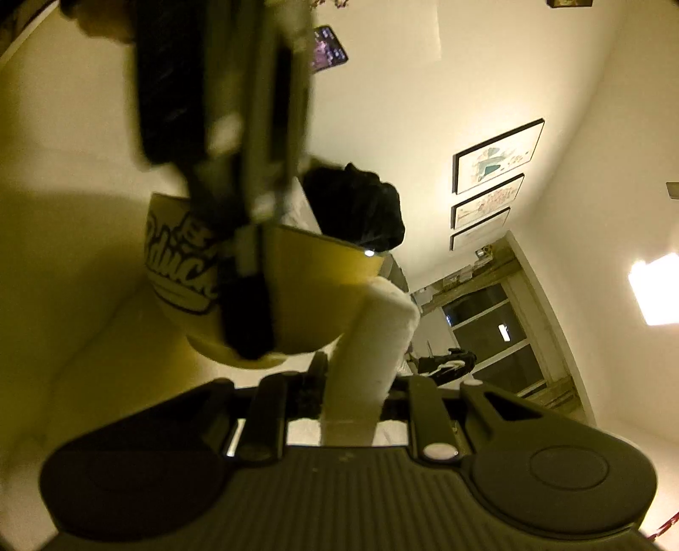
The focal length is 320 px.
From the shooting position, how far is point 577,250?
2607mm

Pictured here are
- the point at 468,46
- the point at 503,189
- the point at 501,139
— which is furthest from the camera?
the point at 503,189

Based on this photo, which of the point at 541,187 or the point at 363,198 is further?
the point at 541,187

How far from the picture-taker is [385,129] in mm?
1285

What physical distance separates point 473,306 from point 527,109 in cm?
341.5

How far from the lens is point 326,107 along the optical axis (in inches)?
41.70

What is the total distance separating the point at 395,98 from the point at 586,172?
1.972 metres

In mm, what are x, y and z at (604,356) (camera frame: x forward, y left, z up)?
(2678, -2948, -844)

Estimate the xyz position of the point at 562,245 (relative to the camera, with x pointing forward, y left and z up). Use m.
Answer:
(2.830, -2.309, 0.415)

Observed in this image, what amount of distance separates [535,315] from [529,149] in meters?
3.089

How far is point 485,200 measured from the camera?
2.415 metres

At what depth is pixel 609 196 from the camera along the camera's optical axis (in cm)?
181.8

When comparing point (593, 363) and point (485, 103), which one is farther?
point (593, 363)

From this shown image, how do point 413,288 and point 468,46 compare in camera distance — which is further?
point 413,288

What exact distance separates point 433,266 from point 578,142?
7.067 ft

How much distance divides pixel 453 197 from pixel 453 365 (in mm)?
2170

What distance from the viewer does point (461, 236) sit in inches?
118.48

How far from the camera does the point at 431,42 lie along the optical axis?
0.895 m

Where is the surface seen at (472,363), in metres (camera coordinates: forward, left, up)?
(3.571, -1.507, -0.972)

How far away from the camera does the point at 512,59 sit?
1.038 metres

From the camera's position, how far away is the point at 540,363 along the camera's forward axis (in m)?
4.053

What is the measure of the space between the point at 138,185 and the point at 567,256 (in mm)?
3664

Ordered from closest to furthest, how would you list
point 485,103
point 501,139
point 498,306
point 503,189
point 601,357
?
point 485,103 < point 501,139 < point 503,189 < point 601,357 < point 498,306
